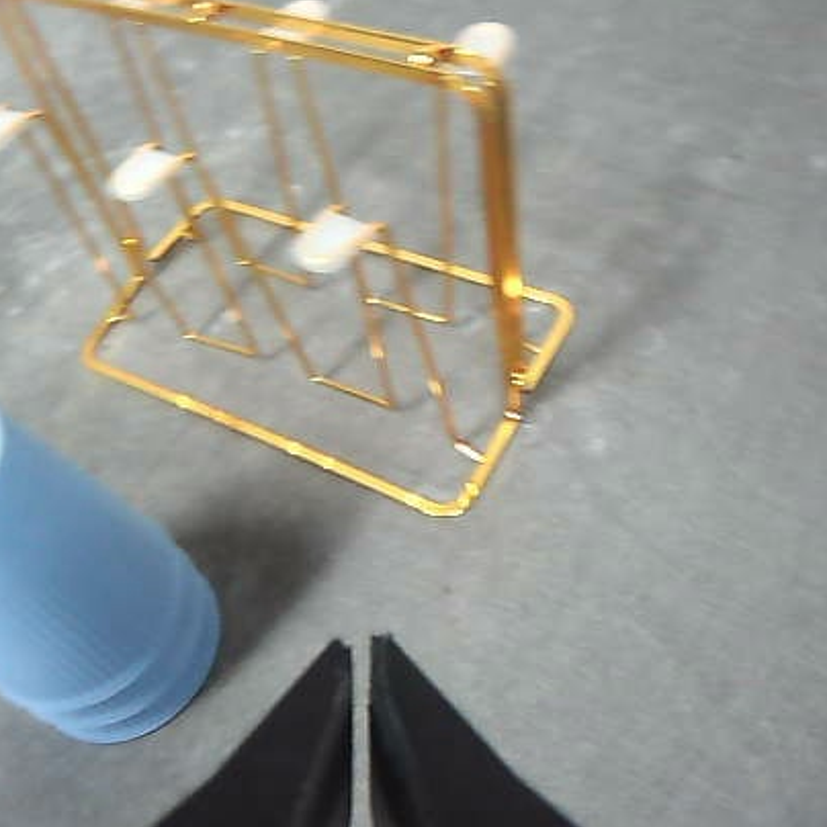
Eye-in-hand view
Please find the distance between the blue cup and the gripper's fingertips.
roughly 0.198 metres
